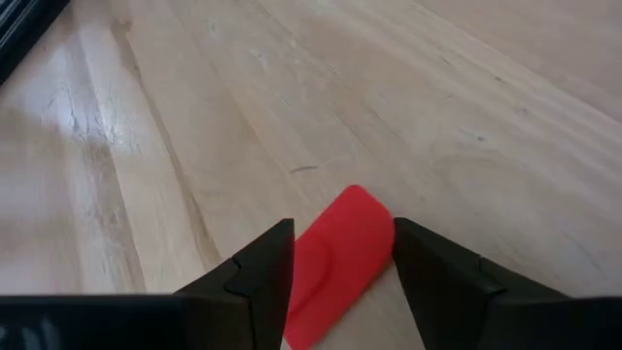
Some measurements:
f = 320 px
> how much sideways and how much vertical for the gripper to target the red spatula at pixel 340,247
0.1 centimeters left and 0.2 centimeters down
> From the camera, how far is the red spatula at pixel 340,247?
10.3 centimeters
